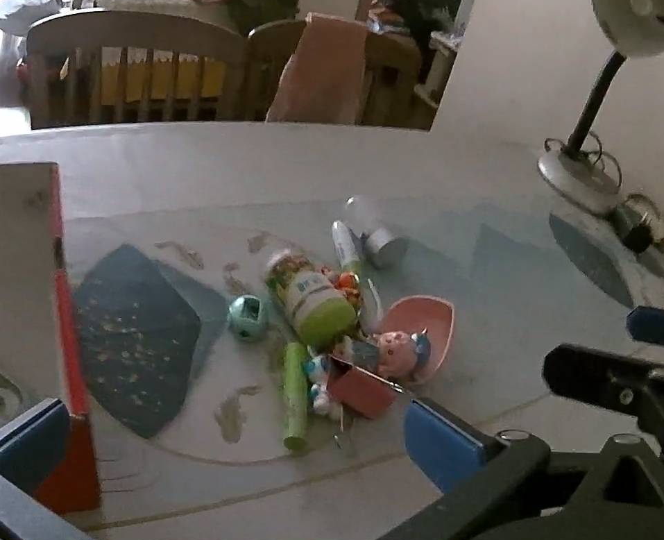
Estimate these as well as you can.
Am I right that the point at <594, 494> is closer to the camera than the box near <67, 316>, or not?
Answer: yes
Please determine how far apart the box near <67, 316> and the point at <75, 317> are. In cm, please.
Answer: My estimate is 14.6 centimetres.
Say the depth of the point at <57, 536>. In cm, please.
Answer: The camera is 5.8 centimetres from the point at <57, 536>.
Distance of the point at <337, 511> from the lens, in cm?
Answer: It's 30.7 centimetres away.
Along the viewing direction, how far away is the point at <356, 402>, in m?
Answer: 0.355 metres or so.
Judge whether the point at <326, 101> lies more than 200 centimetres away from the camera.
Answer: no
